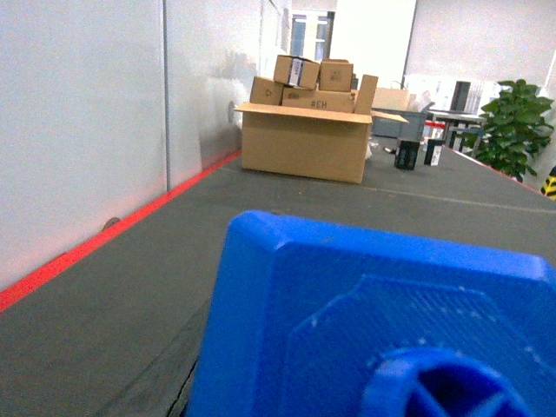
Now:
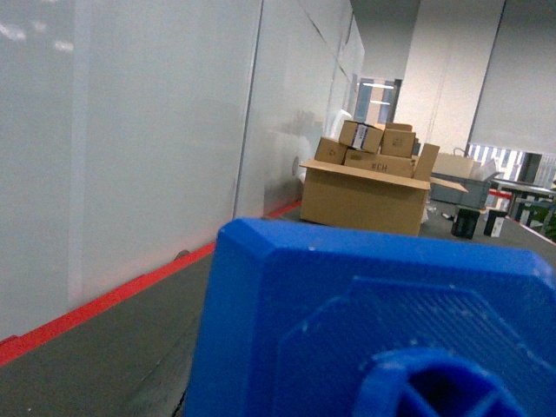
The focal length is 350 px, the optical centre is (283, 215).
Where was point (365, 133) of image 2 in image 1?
[300, 68]
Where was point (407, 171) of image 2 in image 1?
[347, 106]
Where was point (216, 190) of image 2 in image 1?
[142, 146]
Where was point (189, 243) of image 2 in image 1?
[118, 209]
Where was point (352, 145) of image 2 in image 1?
[288, 83]
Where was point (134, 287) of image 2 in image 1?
[55, 269]
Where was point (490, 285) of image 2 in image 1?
on the gripper
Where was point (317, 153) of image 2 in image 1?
[252, 94]
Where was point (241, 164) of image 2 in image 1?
[167, 114]
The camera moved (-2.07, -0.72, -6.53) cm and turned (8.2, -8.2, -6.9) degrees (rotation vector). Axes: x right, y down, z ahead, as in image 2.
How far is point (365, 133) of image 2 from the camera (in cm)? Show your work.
Same point in image 1: (300, 68)
Lens distortion: small
With the camera's turn undone = (300, 68) rotated by (-8.2, 8.2, 6.9) degrees = (363, 128)
Shift in y = 128 − 133 = -5 px, too small to triangulate
Depth by eye ≈ 137.9 cm
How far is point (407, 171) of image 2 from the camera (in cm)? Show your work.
Same point in image 1: (347, 106)
Lens distortion: small
With the camera's turn undone = (347, 106) rotated by (-8.2, 8.2, 6.9) degrees = (407, 167)
Shift in y = 167 − 171 = -4 px, too small to triangulate
Depth by eye ≈ 136.0 cm
